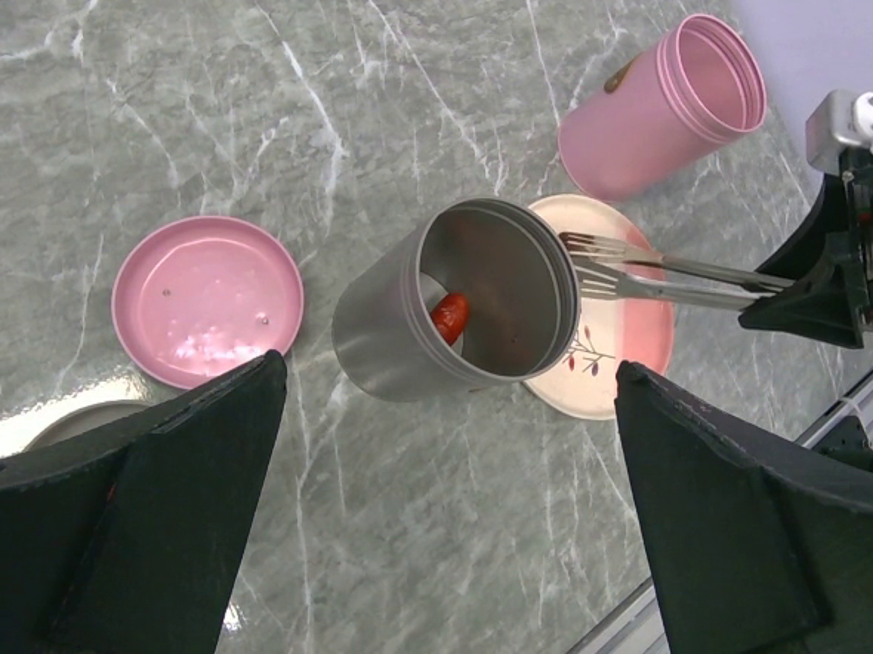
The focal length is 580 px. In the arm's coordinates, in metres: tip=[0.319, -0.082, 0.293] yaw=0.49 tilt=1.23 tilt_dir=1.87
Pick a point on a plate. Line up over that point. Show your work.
Plate: pixel (209, 290)
Spot straight below the gripper: (268, 435)
Error right in the image: about -0.050 m
Error up in the image: about 0.090 m
Image right, in the arm's axes = (cos(yaw), sin(yaw)) = (cos(0.49), sin(0.49)) = (0.882, 0.471)
Image up, in the arm's axes = (-sin(yaw), cos(yaw)) = (-0.471, 0.882)
Move = error right * image right + error up * image up = -0.050 * (0.882, 0.471) + 0.090 * (-0.471, 0.882) = (-0.086, 0.056) m
Target = tip + move = (0.319, -0.082) + (-0.086, 0.056) = (0.233, -0.026) m
Distance to move = sqrt((-0.086)^2 + 0.056^2) = 0.103 m
Lined up to begin with (within 0.02 m)? 0.103 >= 0.02, so no
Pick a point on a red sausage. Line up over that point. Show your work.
Red sausage: pixel (452, 312)
Spot straight below the gripper: (268, 435)
Error right in the image: about 0.117 m
Error up in the image: about 0.093 m
Image right, in the arm's axes = (cos(yaw), sin(yaw)) = (cos(0.49), sin(0.49)) = (0.882, 0.471)
Image up, in the arm's axes = (-sin(yaw), cos(yaw)) = (-0.471, 0.882)
Move = error right * image right + error up * image up = 0.117 * (0.882, 0.471) + 0.093 * (-0.471, 0.882) = (0.059, 0.137) m
Target = tip + move = (0.319, -0.082) + (0.059, 0.137) = (0.378, 0.055) m
Distance to move = sqrt(0.059^2 + 0.137^2) = 0.149 m
Lined up to begin with (within 0.02 m)? 0.149 >= 0.02, so no
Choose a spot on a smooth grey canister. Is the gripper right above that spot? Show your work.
Smooth grey canister: pixel (484, 247)
Spot straight below the gripper: (268, 435)
Error right in the image: about 0.108 m
Error up in the image: about 0.119 m
Image right, in the arm's axes = (cos(yaw), sin(yaw)) = (cos(0.49), sin(0.49)) = (0.882, 0.471)
Image up, in the arm's axes = (-sin(yaw), cos(yaw)) = (-0.471, 0.882)
Move = error right * image right + error up * image up = 0.108 * (0.882, 0.471) + 0.119 * (-0.471, 0.882) = (0.039, 0.156) m
Target = tip + move = (0.319, -0.082) + (0.039, 0.156) = (0.358, 0.074) m
Distance to move = sqrt(0.039^2 + 0.156^2) = 0.161 m
Lined up (within 0.02 m)? 0.161 >= 0.02, so no
